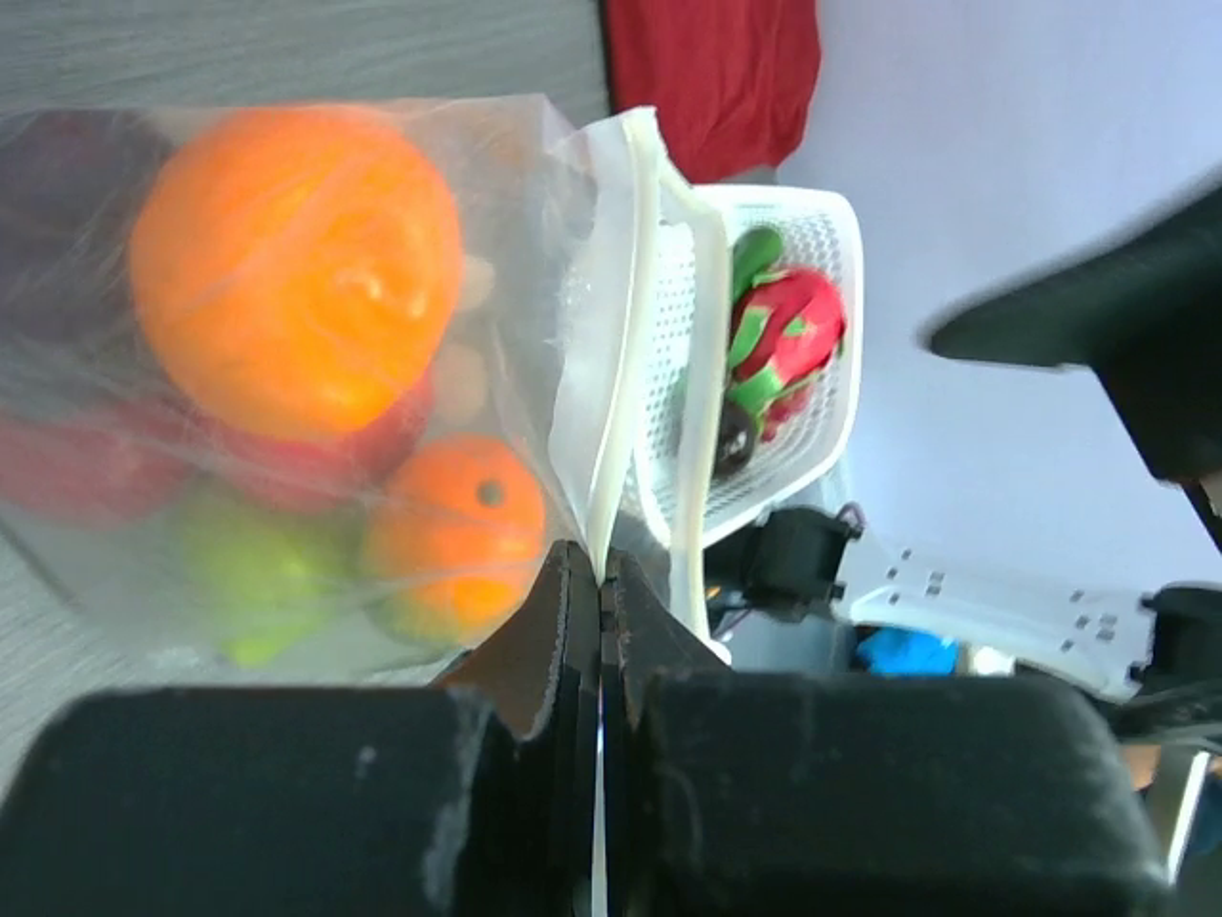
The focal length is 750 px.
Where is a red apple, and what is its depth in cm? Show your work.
Location: (104, 467)
Edge pixels: (96, 407), (96, 526)
Apparent size = 526 − 407 = 119 px
Physical size ≈ 3.4 cm
Depth = focal length × physical size / apparent size = 750 × 3.4 / 119 = 21.4 cm
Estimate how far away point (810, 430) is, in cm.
71.4
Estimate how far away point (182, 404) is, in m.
0.203
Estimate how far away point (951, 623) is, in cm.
51.0
